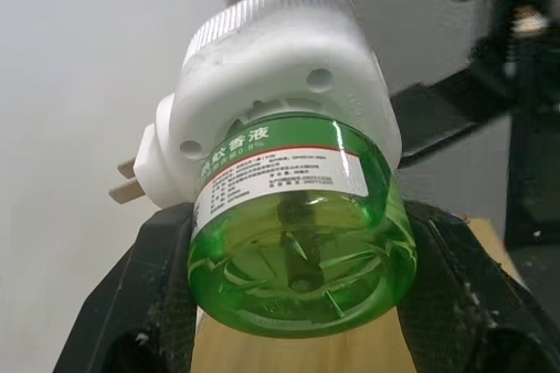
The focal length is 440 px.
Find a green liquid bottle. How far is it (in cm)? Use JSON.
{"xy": [304, 246], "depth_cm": 7.0}
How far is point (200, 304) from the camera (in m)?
0.079
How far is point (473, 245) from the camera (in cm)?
7.2
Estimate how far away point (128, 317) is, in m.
0.062
